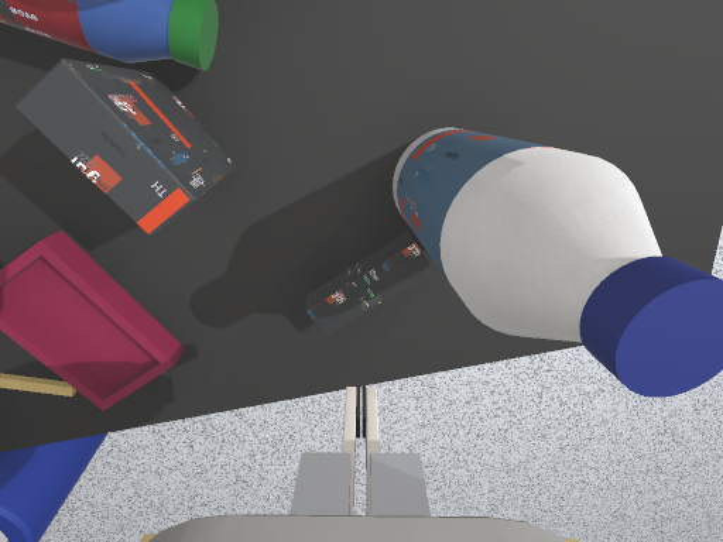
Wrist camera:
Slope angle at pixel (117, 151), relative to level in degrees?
0°.

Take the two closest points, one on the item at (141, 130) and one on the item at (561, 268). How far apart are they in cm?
9.3 cm.

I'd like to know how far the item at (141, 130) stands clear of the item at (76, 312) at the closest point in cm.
8.2 cm.

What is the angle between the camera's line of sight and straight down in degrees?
24°.

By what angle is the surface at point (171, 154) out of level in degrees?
90°.

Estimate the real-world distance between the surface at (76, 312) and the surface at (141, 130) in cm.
16.1 cm.

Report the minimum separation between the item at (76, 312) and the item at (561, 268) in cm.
17.5 cm.

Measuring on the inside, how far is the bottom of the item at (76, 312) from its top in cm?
1.4 cm.

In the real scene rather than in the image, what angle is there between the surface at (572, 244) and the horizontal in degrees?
61°.

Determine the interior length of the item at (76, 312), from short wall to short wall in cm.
9.1 cm.

